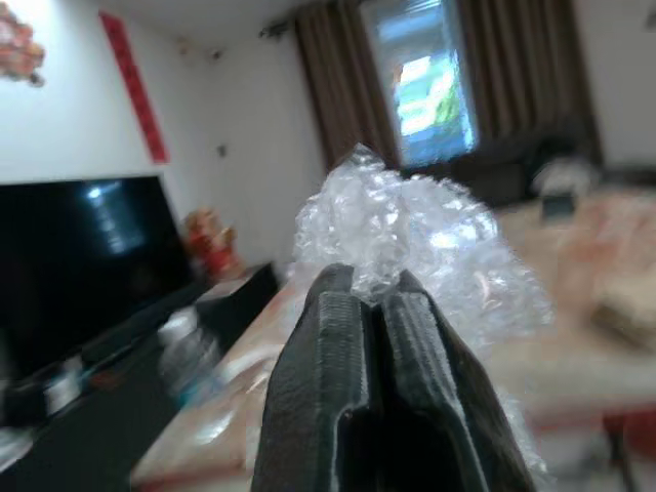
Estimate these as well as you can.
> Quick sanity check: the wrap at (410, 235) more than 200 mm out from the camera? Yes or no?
No.
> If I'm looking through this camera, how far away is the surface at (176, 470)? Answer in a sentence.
The distance between the lens and the surface at (176, 470) is 403 mm.
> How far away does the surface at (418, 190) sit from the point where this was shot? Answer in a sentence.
In this image, the depth of the surface at (418, 190) is roughly 123 mm.
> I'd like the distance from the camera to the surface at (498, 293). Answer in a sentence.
The picture puts the surface at (498, 293) at a depth of 118 mm.
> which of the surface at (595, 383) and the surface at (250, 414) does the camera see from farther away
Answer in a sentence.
Seen from the camera, of the surface at (595, 383) and the surface at (250, 414) the further one is the surface at (250, 414).
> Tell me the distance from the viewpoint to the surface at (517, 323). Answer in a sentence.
From the lens, the surface at (517, 323) is about 113 mm away.
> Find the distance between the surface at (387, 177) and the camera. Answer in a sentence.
Relative to the camera, the surface at (387, 177) sits at a depth of 123 mm.
